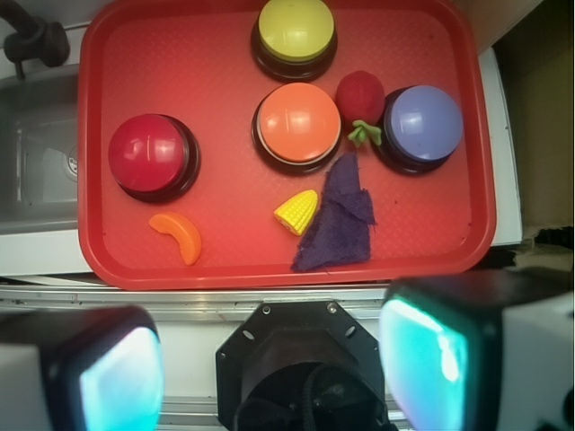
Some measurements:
What's the distance from my viewpoint to the surface at x=116, y=14? Roughly is fine.
Answer: The camera depth at the surface at x=116, y=14 is 30 centimeters.
What's the distance from my viewpoint to the surface at x=166, y=275? Roughly is fine.
Answer: The camera depth at the surface at x=166, y=275 is 28 centimeters.
What's the distance from my viewpoint to the surface at x=124, y=215? Roughly is fine.
Answer: The camera depth at the surface at x=124, y=215 is 29 centimeters.
What's the distance from my viewpoint to the surface at x=184, y=16? Roughly is fine.
Answer: The camera depth at the surface at x=184, y=16 is 30 centimeters.
